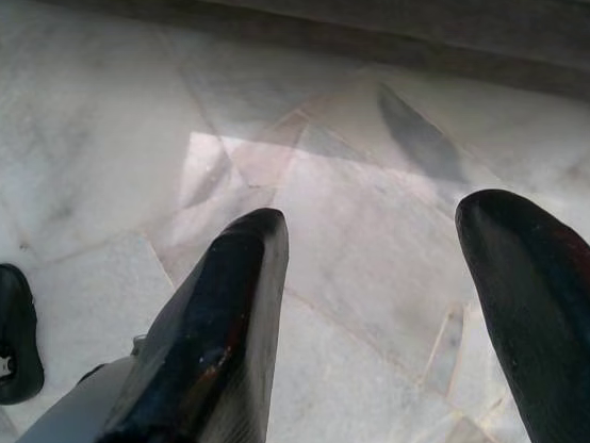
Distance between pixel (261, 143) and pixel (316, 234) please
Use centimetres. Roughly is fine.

16 cm

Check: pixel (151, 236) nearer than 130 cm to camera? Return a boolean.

true

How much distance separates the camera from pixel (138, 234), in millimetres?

626 mm

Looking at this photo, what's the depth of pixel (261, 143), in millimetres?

646 mm

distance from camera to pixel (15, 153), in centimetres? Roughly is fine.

62 cm

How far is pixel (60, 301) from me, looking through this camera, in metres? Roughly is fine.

0.61 m

